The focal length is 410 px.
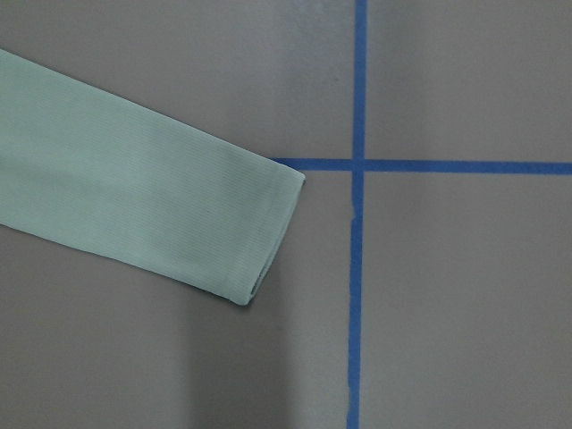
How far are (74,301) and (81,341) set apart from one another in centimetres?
3.6

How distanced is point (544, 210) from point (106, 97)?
383 millimetres

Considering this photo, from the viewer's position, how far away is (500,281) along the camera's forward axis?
0.337 metres

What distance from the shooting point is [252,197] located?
0.353 metres

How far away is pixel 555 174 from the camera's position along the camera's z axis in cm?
33.6

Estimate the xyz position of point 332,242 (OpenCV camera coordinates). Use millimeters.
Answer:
(39, 25, 348)

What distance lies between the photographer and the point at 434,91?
34.5 cm

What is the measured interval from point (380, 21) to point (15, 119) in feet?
1.093

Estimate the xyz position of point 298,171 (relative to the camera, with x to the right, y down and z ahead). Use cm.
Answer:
(0.9, -3.5, 34.8)

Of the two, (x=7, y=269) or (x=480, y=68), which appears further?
(x=7, y=269)

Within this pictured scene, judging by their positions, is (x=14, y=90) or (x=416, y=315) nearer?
(x=416, y=315)

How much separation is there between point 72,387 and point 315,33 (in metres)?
0.373

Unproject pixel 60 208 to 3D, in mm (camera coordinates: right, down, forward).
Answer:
(-200, -4, 365)

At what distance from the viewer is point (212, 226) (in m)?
0.355

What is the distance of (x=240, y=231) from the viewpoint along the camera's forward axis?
1.161ft

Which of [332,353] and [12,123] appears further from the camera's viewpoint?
[12,123]

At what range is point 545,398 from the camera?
332 millimetres

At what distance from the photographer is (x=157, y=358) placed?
0.356 metres

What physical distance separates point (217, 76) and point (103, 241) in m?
0.175

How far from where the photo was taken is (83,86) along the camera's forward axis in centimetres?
36.7

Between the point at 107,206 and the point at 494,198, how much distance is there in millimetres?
328
